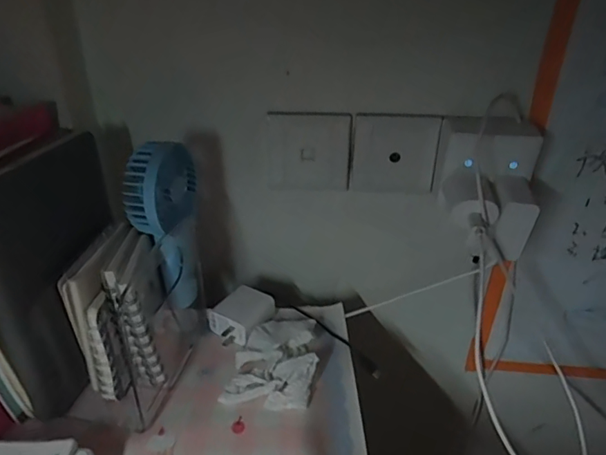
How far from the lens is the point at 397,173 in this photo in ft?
1.71

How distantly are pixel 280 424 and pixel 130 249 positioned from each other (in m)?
0.20

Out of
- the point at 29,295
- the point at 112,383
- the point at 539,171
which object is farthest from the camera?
the point at 539,171

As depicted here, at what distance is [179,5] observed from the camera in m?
0.50

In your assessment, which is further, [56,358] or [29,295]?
[56,358]

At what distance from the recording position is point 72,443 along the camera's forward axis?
0.37 metres

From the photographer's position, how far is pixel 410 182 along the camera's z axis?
0.52 metres

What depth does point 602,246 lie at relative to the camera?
567 mm

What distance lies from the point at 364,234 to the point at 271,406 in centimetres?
23.1

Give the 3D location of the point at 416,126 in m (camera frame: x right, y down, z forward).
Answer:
(0.114, -0.101, 0.491)

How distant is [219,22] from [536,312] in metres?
0.51

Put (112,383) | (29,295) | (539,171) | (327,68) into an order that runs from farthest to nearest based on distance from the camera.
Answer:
1. (539,171)
2. (327,68)
3. (112,383)
4. (29,295)

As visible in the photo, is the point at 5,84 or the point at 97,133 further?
the point at 97,133

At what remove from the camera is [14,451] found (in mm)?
362

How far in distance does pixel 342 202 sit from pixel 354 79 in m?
0.14

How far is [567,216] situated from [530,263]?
0.229 feet

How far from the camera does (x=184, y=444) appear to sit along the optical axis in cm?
40.5

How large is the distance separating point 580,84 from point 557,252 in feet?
0.66

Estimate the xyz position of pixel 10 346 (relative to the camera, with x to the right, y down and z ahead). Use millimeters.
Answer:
(-231, 94, 383)

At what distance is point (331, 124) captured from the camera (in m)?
0.50

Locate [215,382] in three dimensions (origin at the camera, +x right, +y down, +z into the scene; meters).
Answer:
(-0.083, 0.146, 0.461)

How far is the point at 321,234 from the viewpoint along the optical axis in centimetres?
58.2
